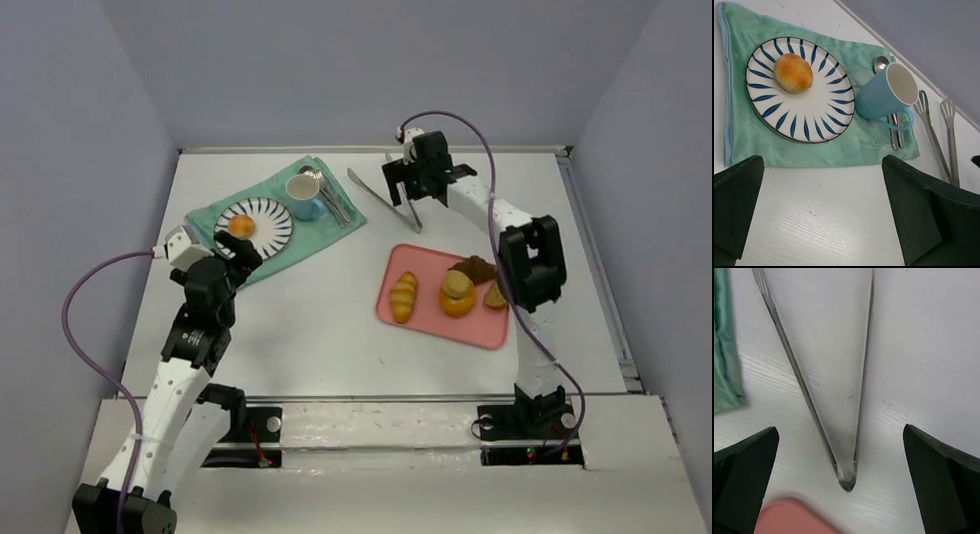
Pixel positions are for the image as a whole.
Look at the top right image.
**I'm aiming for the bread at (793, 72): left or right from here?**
Left

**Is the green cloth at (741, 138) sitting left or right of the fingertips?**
Left

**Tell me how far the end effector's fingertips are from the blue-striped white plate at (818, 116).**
Approx. 23.2 cm

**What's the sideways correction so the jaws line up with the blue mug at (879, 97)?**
Right: 9.1 cm

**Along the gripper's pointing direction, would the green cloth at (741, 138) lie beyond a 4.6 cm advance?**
Yes

